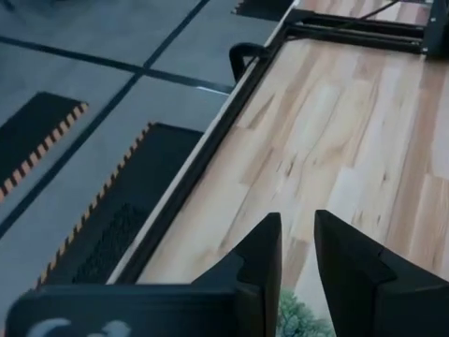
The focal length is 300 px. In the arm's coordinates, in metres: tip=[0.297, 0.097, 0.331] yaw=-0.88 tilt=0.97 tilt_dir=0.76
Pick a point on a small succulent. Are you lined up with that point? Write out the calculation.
Small succulent: at (297, 323)
Where the gripper would land, going straight down: (306, 325)
Error right in the picture ≈ -0.008 m
Error up in the picture ≈ 0.001 m
Picture right, in the arm's axes = (cos(yaw), sin(yaw)) = (cos(-0.88), sin(-0.88)) = (0.637, -0.771)
Picture up, in the arm's axes = (-sin(yaw), cos(yaw)) = (0.771, 0.637)
Move = error right * picture right + error up * picture up = -0.008 * (0.637, -0.771) + 0.001 * (0.771, 0.637) = (-0.004, 0.007) m
New position = tip + move = (0.297, 0.097) + (-0.004, 0.007) = (0.293, 0.104) m
Length of the move = sqrt((-0.004)^2 + 0.007^2) = 0.008 m
Lined up (within 0.02 m)? 0.008 < 0.02, so yes
